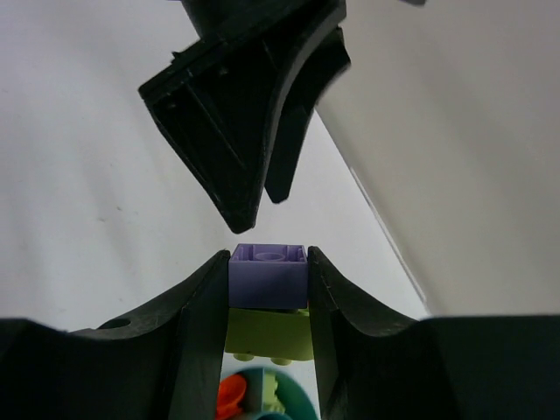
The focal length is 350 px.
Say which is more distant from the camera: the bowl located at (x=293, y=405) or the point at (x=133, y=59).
point at (x=133, y=59)
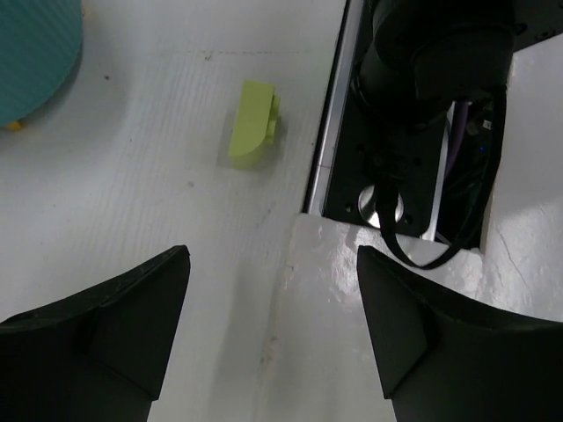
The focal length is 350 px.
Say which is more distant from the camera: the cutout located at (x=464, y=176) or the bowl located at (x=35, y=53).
cutout
